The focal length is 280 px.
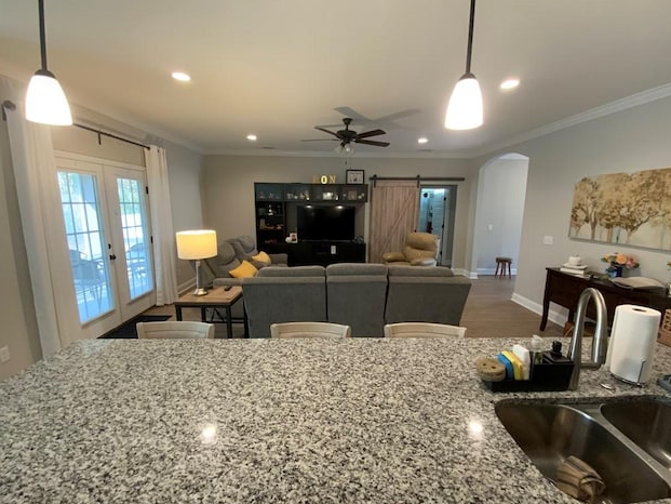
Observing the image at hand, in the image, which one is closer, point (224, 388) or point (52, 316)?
point (224, 388)

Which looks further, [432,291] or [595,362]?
[432,291]

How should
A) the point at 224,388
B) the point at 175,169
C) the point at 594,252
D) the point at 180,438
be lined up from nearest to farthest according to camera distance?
1. the point at 180,438
2. the point at 224,388
3. the point at 594,252
4. the point at 175,169

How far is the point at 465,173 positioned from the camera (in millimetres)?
6237

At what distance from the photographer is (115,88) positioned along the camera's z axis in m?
2.82

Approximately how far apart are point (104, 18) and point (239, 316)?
9.15ft

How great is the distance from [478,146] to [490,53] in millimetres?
3965

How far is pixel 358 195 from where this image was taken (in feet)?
20.1

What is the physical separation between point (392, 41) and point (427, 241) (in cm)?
425

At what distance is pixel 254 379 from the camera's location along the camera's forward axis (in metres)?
1.10

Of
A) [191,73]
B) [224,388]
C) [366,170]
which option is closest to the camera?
[224,388]

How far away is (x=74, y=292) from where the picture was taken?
285cm

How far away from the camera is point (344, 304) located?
9.69 ft

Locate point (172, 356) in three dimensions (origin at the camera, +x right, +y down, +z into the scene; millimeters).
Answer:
(-725, 465, 1265)

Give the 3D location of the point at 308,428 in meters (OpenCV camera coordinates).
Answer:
(-0.08, 0.53, 0.84)

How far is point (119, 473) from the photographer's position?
0.70 metres

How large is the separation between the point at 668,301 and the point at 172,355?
3.72 m

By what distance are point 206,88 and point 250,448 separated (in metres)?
3.11

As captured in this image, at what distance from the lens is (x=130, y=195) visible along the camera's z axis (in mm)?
4001

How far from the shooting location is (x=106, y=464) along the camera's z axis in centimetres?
72

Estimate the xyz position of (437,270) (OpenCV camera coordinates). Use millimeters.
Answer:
(1063, 199, 2938)

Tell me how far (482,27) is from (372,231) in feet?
15.6

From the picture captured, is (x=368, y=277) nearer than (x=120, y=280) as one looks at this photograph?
Yes
